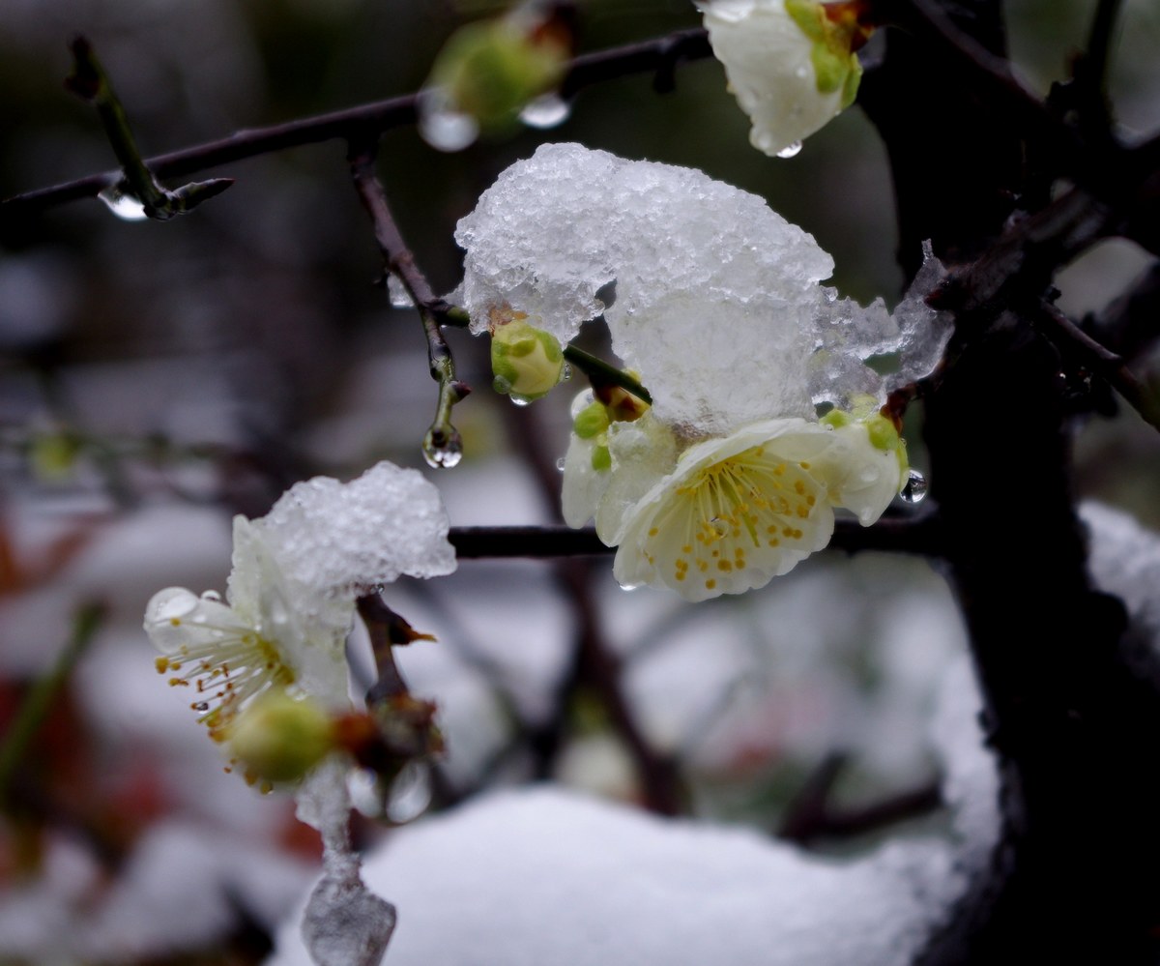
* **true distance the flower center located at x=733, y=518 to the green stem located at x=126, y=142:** 7.6 cm
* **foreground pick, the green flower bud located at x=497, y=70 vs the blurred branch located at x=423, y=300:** The green flower bud
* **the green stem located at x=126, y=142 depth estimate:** 14.9 cm
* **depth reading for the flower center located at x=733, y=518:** 18.0 cm
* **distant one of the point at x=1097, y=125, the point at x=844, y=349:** The point at x=844, y=349
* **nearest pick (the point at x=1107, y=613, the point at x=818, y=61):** The point at x=818, y=61
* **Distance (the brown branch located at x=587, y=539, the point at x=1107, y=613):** 6.2 cm
